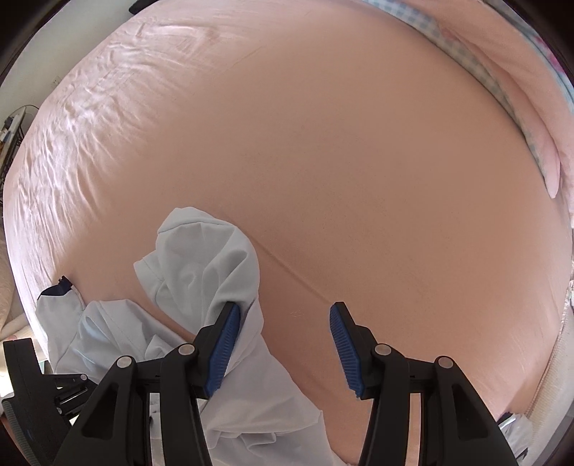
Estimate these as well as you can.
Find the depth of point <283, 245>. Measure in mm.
180 mm
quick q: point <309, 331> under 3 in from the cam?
nope
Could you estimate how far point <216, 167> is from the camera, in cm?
18.8 cm
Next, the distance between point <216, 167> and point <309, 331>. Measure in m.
0.166 m
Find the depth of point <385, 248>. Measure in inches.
7.0 in
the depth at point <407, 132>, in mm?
191 mm
